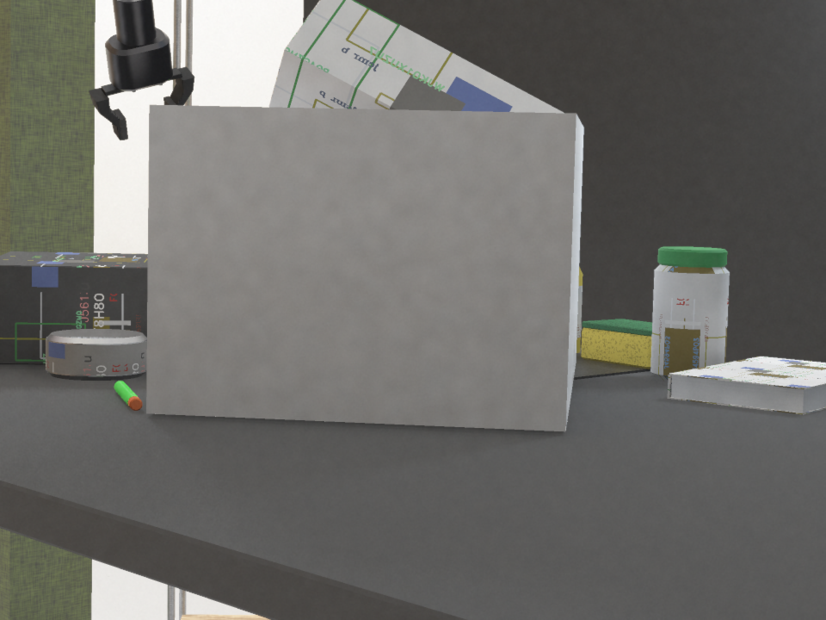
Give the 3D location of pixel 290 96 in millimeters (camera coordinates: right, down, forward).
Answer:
(-90, -156, 1175)

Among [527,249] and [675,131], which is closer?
[527,249]

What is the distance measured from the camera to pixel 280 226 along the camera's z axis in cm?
113.3

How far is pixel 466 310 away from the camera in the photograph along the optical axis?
112.2 cm

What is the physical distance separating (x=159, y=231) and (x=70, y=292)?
0.292 meters

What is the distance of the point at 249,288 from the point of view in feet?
3.737

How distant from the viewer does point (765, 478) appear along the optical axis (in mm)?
981

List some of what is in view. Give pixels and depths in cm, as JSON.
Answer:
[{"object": "box", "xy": [67, 298], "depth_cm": 140.6}, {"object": "sponge", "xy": [618, 342], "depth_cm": 150.7}]

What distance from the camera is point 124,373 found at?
1339 millimetres

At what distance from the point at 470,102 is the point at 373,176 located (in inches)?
3.73

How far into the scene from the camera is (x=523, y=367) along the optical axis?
1.121 metres

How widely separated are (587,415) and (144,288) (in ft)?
1.408

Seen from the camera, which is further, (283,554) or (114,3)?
(114,3)

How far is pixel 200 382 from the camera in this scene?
1.149 meters

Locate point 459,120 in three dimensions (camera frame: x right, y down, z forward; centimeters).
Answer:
(3.2, -13.0, 111.1)

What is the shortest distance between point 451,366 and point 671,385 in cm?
26.1

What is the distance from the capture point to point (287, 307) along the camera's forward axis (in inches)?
44.76
